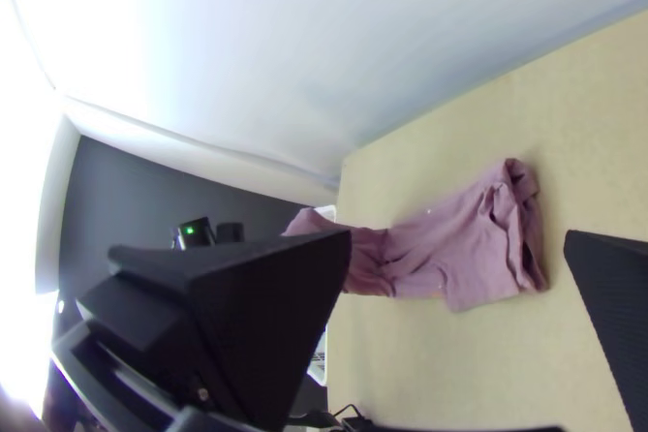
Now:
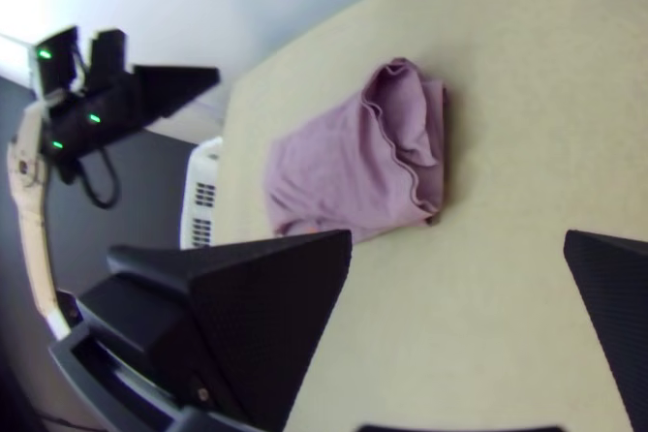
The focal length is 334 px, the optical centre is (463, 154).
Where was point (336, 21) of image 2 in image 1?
[439, 110]
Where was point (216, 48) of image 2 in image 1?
[320, 126]
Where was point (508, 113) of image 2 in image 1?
[597, 204]
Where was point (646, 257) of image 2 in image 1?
on the gripper
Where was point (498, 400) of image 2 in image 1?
[586, 425]
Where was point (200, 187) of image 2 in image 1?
hidden
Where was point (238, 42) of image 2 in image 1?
[343, 121]
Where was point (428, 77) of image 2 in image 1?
[531, 171]
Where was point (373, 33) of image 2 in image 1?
[477, 126]
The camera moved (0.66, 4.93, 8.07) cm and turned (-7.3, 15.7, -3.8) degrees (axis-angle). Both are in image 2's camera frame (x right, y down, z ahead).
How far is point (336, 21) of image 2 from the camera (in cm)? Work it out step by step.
Same point in image 1: (439, 110)
Lens distortion: too large to triangulate
Depth by eye ≈ 46.8 cm
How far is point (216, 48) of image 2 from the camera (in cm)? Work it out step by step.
Same point in image 1: (320, 126)
Lens distortion: too large to triangulate
Depth by eye ≈ 60.7 cm
